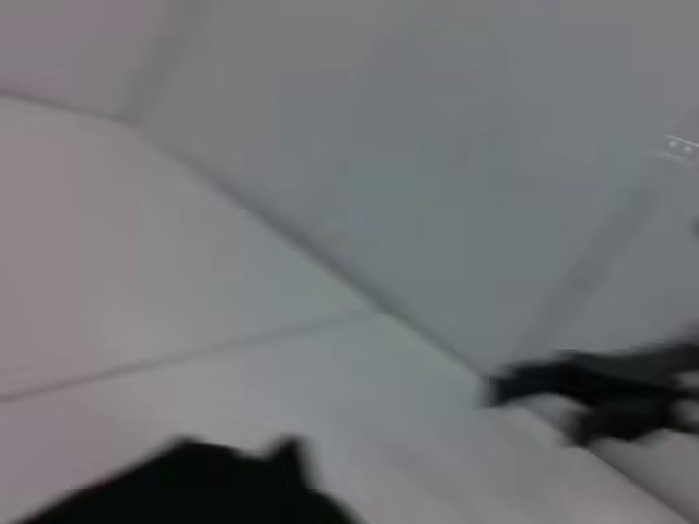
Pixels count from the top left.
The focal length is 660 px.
From the lens, the spot at column 422, row 429 is about 0.63 meters away.
As for the spot at column 81, row 488 and the spot at column 628, row 313, the farther away is the spot at column 628, row 313.
In camera coordinates, the spot at column 63, row 37 has a depth of 0.90 meters.
The estimated distance from the spot at column 422, row 429 to the spot at column 415, row 78 is 0.51 meters.
The actual distance between the spot at column 81, row 488 and the spot at column 628, row 313 is close to 0.64 meters.
Along the camera's viewing axis, the spot at column 415, row 78 is 0.92 meters out.
Relative to the camera, the spot at column 481, row 309 sits at a depth of 0.88 meters.
